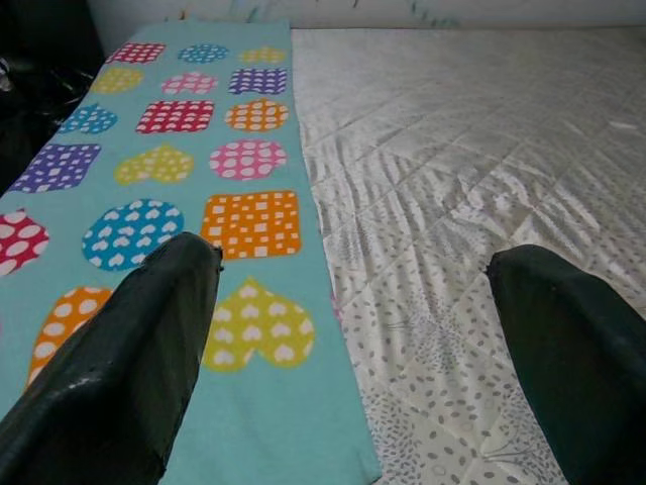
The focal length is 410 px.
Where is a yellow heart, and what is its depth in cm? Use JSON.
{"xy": [169, 166], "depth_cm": 68.1}
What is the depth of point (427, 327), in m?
0.462
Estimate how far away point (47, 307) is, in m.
0.464
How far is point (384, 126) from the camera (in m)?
0.810
